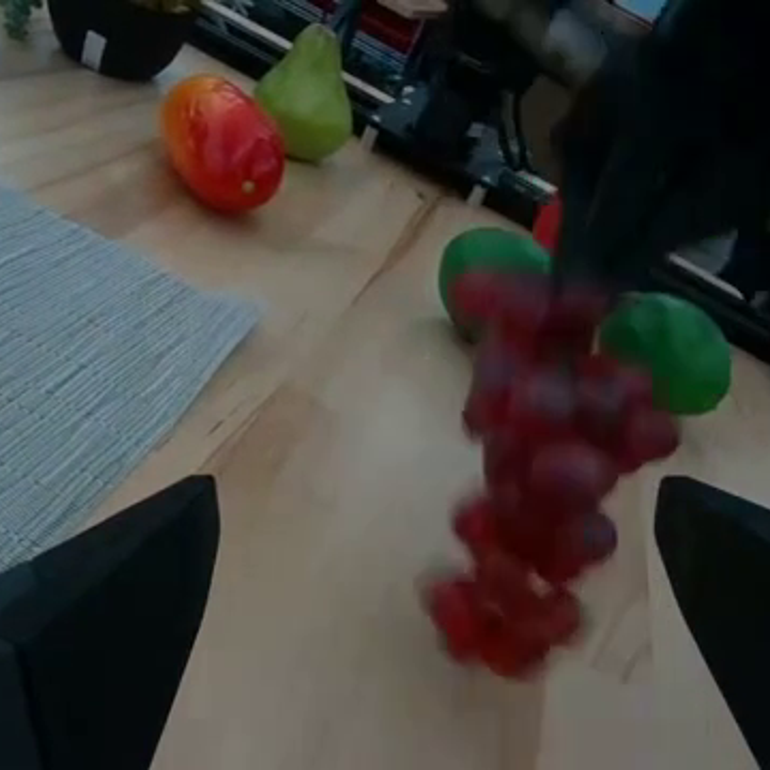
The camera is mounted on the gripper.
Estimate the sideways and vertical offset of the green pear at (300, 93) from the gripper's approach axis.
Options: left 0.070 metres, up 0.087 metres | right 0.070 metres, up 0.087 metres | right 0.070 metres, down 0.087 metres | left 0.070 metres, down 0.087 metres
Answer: left 0.070 metres, up 0.087 metres
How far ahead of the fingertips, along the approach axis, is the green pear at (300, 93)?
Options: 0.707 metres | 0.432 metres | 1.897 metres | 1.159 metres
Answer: 0.432 metres
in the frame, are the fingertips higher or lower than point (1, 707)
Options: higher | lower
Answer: higher
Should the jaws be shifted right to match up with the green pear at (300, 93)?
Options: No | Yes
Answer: No
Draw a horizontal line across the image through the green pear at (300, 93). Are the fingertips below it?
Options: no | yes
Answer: yes
